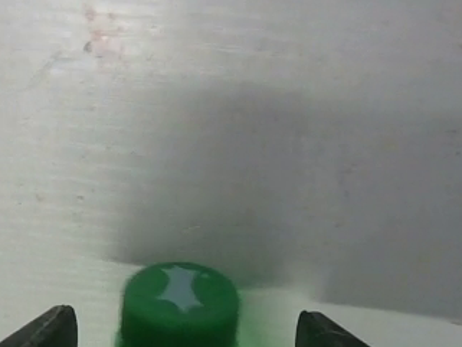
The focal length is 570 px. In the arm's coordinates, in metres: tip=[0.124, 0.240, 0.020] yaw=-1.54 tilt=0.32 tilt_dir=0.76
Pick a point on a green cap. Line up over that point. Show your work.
Green cap: at (179, 304)
Going straight down, the gripper lands at: (185, 319)
Offset right in the image: about -0.002 m
Offset up in the image: about 0.004 m
Image right, in the arm's axes = (cos(yaw), sin(yaw)) = (cos(-1.54), sin(-1.54)) = (0.031, -1.000)
Image up, in the arm's axes = (-sin(yaw), cos(yaw)) = (1.000, 0.031)
Move = offset right * image right + offset up * image up = -0.002 * (0.031, -1.000) + 0.004 * (1.000, 0.031) = (0.004, 0.002) m
Goal = tip + move = (0.124, 0.240) + (0.004, 0.002) = (0.128, 0.242) m
Distance to move = sqrt(0.004^2 + 0.002^2) = 0.004 m
Lined up to begin with (within 0.02 m)? 0.004 < 0.02, so yes
